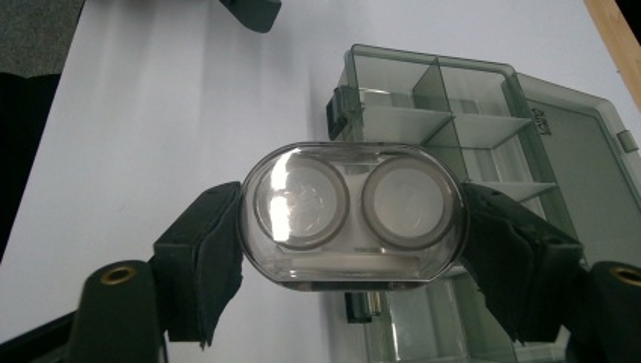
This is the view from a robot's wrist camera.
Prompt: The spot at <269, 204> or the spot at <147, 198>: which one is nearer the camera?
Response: The spot at <269, 204>.

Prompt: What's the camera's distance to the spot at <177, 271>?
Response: 6.3 centimeters.

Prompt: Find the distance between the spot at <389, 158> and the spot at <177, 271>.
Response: 5.5 centimeters.

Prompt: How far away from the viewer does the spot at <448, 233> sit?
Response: 8.0 centimeters.

